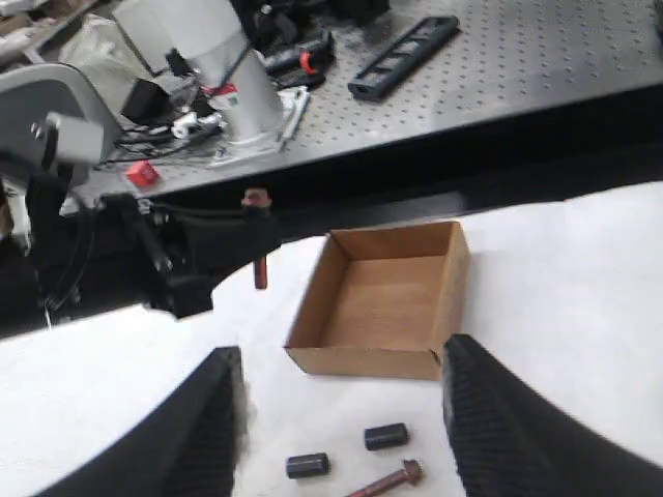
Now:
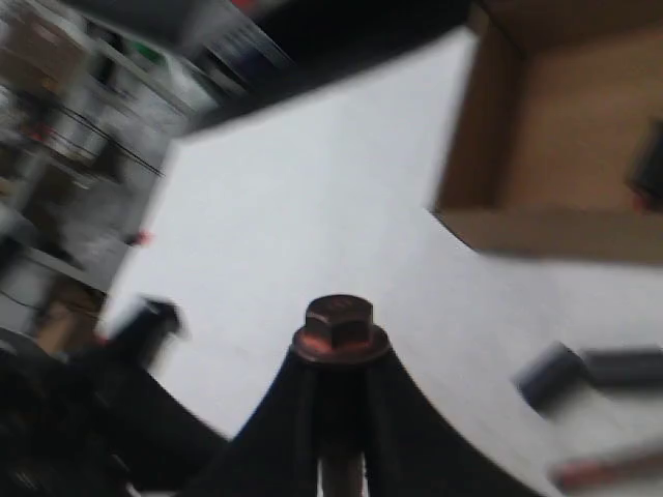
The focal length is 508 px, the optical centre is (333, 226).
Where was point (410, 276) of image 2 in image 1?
[265, 395]
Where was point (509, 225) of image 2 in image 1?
[330, 356]
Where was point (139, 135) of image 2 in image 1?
out of view
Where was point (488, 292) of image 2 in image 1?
[318, 402]
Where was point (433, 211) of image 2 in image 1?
[286, 347]
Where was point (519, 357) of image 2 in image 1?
[338, 443]
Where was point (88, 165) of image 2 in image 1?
out of view
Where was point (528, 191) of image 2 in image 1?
[341, 333]
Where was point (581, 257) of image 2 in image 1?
[371, 375]
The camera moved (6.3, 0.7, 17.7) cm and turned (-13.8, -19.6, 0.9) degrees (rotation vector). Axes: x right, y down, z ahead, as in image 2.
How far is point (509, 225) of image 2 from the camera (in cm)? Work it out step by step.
Same point in image 1: (330, 356)
Lens distortion: small
Without the rotation = (330, 356) rotated by (13.8, 19.6, -0.9) degrees = (510, 232)
Shift in y = 232 − 225 = 7 px, too small to triangulate
Estimated depth ≈ 29.5 cm
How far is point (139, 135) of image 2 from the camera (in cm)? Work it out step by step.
Same point in image 1: out of view, so can't triangulate
Estimated depth ≈ 312.5 cm
